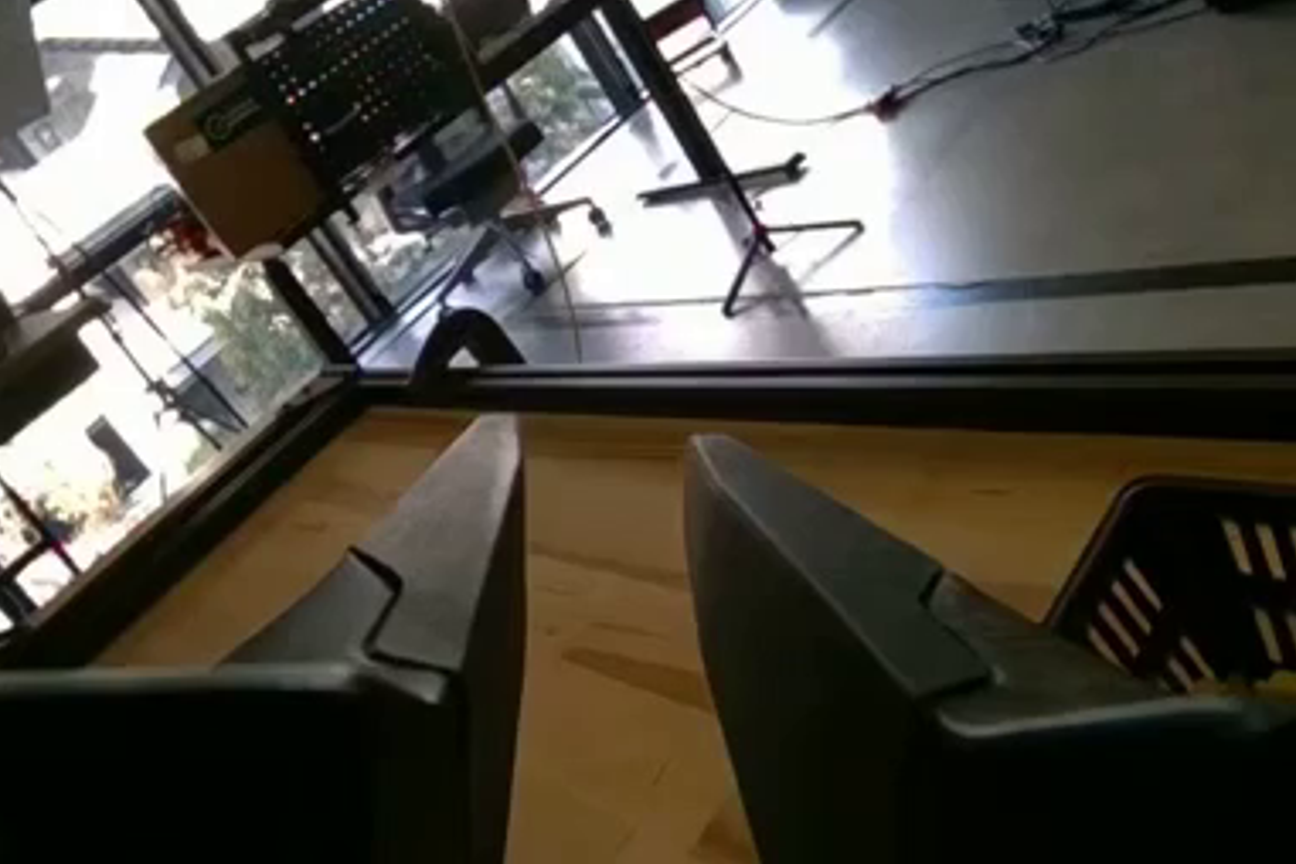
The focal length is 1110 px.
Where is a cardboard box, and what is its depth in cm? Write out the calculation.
Location: (222, 144)
Opposite edges: (187, 99), (289, 235)
Size in the image = √((289 - 187)² + (235 - 99)²) = 170 px
True size ≈ 37.8 cm
Depth = focal length · true size / size in the image = 1110 · 37.8 / 170 = 246.8 cm
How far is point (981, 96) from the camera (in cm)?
301.7
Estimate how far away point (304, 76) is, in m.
2.462
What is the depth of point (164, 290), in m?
3.476
